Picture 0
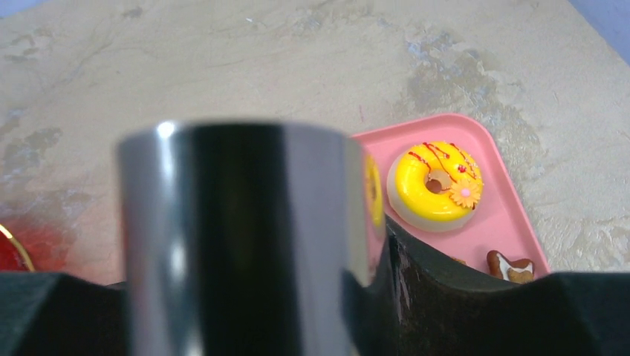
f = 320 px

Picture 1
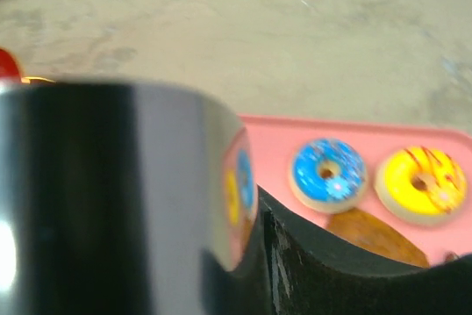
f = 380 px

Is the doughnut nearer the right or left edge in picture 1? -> right
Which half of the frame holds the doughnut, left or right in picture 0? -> right
